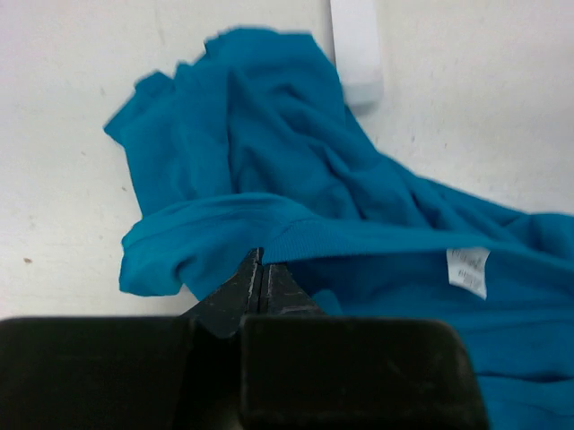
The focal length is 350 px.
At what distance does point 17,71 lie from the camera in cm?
29.8

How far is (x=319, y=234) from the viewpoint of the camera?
0.455ft

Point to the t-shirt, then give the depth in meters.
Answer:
[269,152], 0.207 meters

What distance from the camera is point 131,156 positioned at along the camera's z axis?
22.0 cm

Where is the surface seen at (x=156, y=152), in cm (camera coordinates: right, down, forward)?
(-7.6, -4.1, 21.7)

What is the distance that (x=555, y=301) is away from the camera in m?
0.181

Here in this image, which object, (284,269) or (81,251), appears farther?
(81,251)

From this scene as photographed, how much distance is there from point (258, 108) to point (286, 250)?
0.346ft

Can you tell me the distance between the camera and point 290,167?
209 mm

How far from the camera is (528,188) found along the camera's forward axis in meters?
0.228

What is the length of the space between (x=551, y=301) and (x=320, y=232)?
0.138m

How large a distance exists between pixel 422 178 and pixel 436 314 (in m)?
0.088

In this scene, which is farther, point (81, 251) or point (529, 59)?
point (81, 251)

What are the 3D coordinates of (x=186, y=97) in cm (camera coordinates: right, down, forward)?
(-5.2, -6.7, 19.4)

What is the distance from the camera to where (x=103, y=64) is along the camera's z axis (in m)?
0.284

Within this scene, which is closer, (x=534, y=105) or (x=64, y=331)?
(x=64, y=331)

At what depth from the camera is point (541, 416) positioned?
179 mm

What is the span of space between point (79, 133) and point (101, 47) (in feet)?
0.238

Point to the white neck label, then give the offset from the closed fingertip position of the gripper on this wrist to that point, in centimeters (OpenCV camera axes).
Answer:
(468, 270), offset (9.9, 0.9, 2.3)
